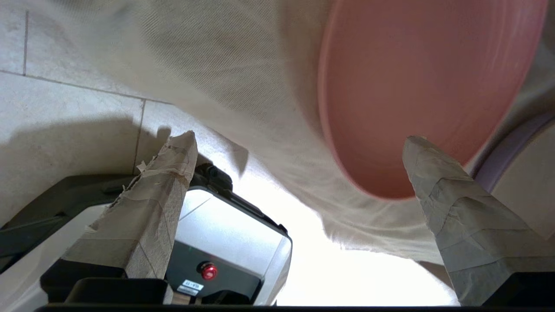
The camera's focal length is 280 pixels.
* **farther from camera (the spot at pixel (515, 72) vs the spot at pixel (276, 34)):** the spot at pixel (515, 72)
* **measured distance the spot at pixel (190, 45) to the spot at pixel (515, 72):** 25.3 cm
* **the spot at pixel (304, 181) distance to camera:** 23.7 cm
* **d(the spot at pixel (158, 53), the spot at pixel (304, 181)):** 14.7 cm
